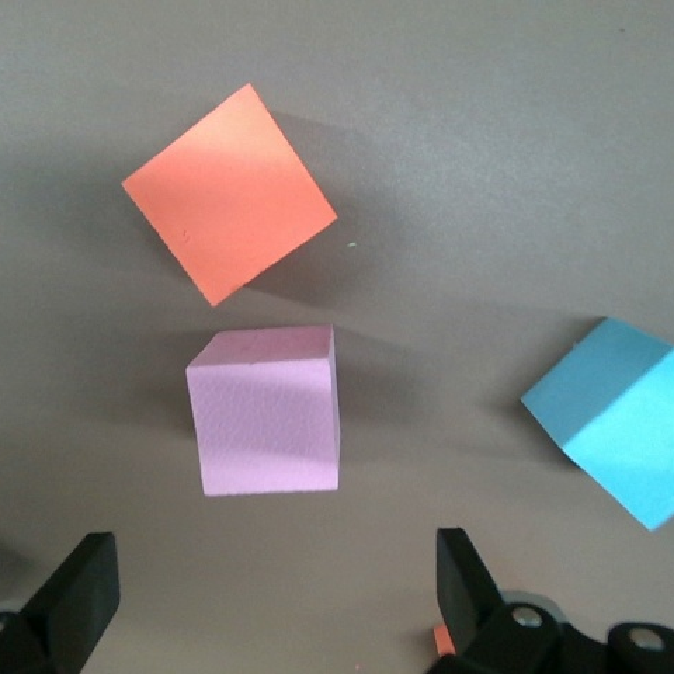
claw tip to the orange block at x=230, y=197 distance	123 millimetres
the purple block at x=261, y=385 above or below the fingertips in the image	above
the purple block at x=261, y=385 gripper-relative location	10 millimetres to the left, 34 millimetres up, 62 millimetres forward
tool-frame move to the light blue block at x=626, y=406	139 millimetres to the right, 26 millimetres up, 58 millimetres forward
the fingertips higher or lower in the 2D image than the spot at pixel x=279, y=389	lower
